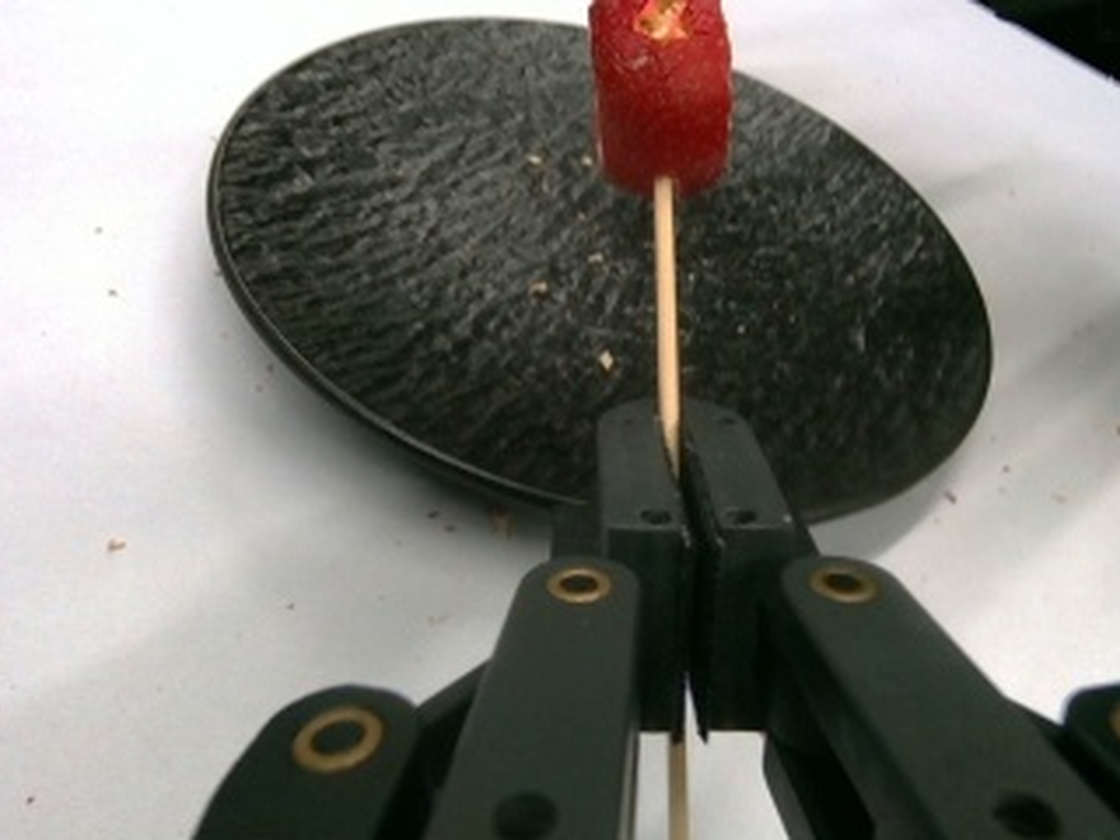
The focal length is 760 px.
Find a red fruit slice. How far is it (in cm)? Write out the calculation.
Location: (663, 50)
Opposite edges: (596, 98), (729, 98)
Size in the image = 729 - 596 = 133 px
Real size ~ 1.8 cm
Depth = focal length * real size / size in the image = 760 * 1.8 / 133 = 10.3 cm
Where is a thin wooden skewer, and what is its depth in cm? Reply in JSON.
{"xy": [684, 771], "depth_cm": 8.9}
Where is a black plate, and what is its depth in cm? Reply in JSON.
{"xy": [435, 250], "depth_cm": 19.5}
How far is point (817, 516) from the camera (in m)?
0.151
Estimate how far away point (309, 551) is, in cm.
14.6
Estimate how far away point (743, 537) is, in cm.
7.6
